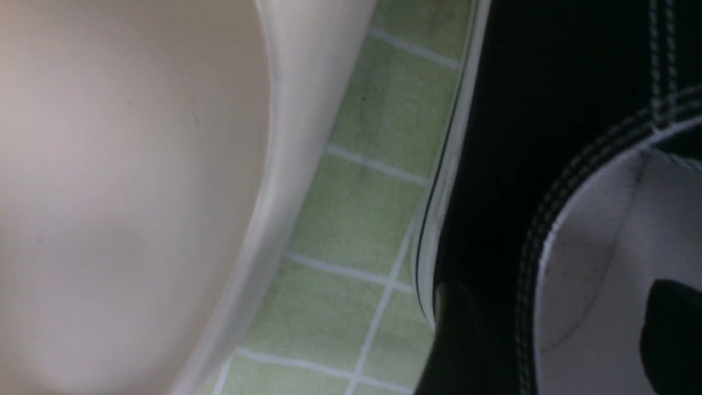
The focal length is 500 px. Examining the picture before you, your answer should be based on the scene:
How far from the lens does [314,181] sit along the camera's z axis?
0.563 ft

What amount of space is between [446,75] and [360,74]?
0.097 ft

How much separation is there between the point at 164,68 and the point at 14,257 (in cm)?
6.9

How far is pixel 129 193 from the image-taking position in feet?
0.49

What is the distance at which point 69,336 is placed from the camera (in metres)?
0.15

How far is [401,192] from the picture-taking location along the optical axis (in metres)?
0.18

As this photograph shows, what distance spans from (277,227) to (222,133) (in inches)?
1.30

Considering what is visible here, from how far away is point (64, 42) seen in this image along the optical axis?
13.4cm

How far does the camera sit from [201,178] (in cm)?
15.0

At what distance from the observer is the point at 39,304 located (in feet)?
0.49

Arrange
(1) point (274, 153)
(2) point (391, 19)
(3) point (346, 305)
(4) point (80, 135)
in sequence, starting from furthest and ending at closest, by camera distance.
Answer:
(3) point (346, 305), (2) point (391, 19), (4) point (80, 135), (1) point (274, 153)

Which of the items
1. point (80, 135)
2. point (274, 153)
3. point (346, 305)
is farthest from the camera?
point (346, 305)

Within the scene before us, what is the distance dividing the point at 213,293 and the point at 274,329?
1.77 inches

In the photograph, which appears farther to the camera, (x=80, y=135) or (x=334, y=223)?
(x=334, y=223)

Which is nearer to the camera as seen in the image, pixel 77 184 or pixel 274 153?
pixel 274 153

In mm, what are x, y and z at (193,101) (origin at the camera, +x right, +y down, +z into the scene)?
(-49, -31, 146)

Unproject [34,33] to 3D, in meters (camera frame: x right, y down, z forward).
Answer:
(-0.085, -0.045, 0.130)

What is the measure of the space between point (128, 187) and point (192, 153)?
0.02 m

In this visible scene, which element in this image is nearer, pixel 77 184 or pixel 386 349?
pixel 77 184

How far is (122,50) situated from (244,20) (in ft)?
0.11

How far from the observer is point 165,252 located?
153 mm

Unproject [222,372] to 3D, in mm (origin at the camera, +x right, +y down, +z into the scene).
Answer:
(-51, 61, 184)

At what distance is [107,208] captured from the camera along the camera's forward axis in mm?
148
